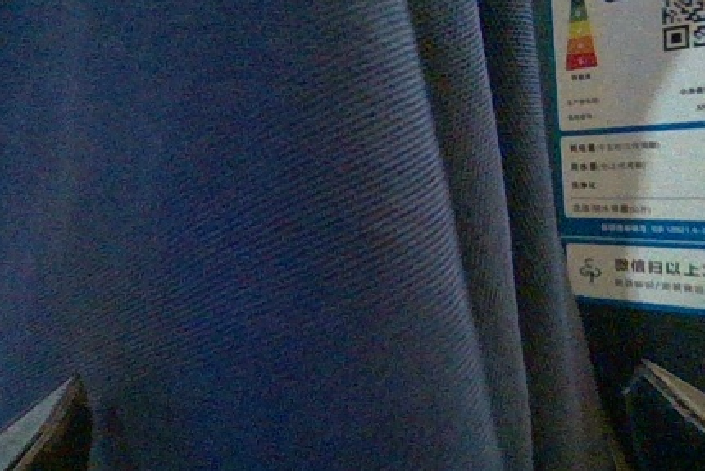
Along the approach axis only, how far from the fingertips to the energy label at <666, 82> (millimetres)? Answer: 114 mm
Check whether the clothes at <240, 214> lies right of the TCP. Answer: no
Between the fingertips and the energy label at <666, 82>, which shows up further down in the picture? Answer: the fingertips
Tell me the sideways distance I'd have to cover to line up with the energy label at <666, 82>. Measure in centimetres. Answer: right by 10.4 cm
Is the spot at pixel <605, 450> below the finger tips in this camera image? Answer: yes
